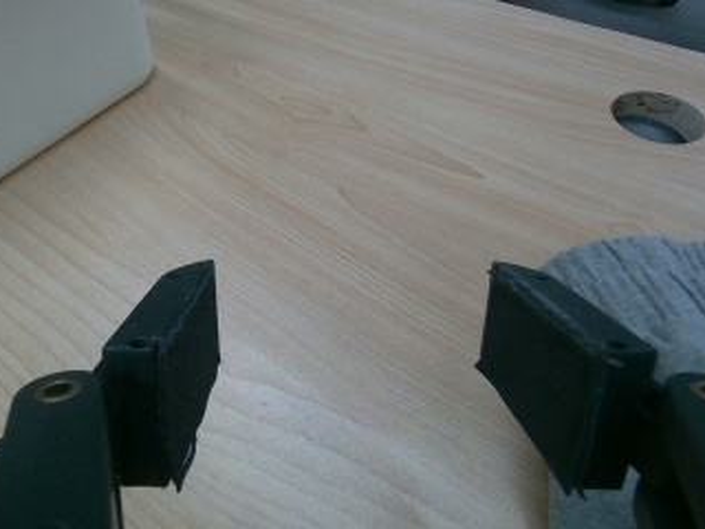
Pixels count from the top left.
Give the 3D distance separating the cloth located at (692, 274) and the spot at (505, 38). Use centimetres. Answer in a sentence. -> Taking depth into account, the cloth located at (692, 274) and the spot at (505, 38) are 23.4 cm apart.
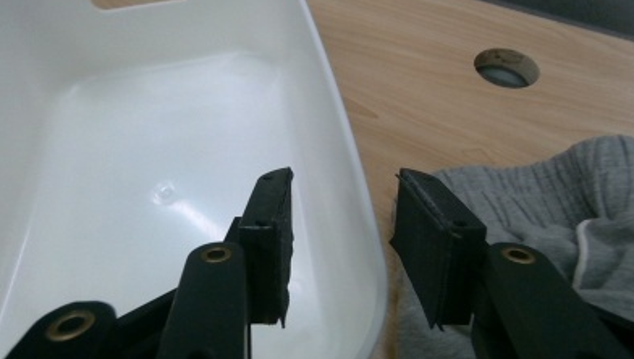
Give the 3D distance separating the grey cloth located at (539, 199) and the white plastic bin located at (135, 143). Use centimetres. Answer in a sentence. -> Taking depth into account, the grey cloth located at (539, 199) and the white plastic bin located at (135, 143) are 25.9 cm apart.
